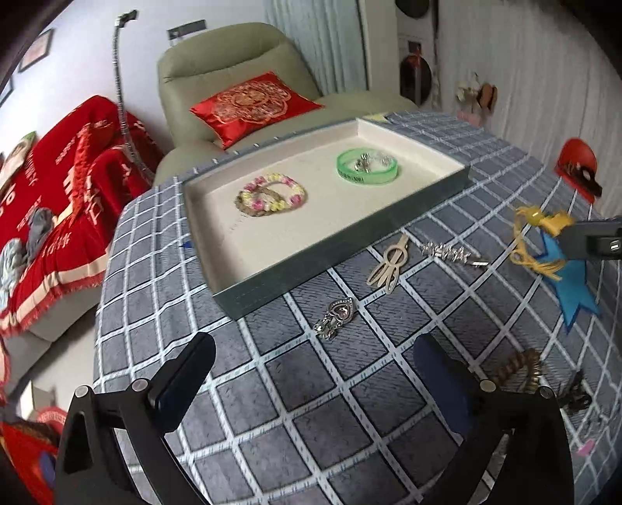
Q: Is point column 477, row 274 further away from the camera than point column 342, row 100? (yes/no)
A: No
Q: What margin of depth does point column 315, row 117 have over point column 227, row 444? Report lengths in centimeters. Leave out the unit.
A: 60.7
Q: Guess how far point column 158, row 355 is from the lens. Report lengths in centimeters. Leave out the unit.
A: 15.7
